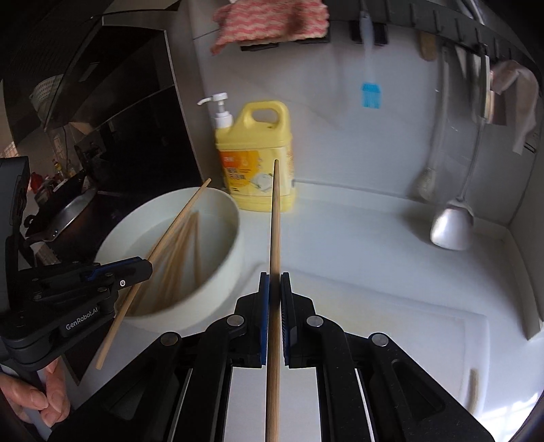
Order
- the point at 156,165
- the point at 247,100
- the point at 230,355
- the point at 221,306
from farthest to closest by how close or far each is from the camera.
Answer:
the point at 156,165, the point at 247,100, the point at 221,306, the point at 230,355

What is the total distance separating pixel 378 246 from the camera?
0.326m

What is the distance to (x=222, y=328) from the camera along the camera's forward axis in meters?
0.074

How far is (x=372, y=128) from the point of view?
0.308 meters

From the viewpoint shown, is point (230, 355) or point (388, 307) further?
point (388, 307)

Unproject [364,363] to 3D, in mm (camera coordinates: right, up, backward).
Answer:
(35, -50, -63)

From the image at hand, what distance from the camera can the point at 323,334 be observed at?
71mm

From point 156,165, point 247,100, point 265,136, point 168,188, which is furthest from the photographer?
point 168,188

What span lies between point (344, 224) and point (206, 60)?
44.9cm

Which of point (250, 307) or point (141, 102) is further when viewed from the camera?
point (141, 102)

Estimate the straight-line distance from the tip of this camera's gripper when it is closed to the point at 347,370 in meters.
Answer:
0.080

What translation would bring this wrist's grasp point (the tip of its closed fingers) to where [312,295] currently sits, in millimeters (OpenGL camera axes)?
(51, -47, -139)

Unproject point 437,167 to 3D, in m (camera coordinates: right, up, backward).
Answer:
(0.300, 0.118, -0.283)

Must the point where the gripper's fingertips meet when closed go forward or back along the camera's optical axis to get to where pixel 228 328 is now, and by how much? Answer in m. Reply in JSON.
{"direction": "back", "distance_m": 0.056}

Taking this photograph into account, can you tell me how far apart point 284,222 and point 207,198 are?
0.156 m

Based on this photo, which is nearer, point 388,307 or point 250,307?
point 250,307

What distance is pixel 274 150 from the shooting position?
328 millimetres

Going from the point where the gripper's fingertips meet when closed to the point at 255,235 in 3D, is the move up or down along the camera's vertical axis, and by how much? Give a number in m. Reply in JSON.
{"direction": "up", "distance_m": 0.030}

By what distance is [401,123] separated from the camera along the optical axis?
278 millimetres

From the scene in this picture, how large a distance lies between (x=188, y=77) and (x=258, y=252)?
38.1 cm

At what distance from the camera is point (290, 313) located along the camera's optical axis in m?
0.087

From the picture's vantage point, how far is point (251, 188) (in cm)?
39.3

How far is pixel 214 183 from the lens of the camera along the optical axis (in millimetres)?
484

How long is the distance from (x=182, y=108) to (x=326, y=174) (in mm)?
323

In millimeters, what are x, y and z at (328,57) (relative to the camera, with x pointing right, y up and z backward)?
(94, 294, -252)

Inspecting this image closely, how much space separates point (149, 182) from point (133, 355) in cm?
46.7

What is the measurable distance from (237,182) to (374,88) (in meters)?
0.293
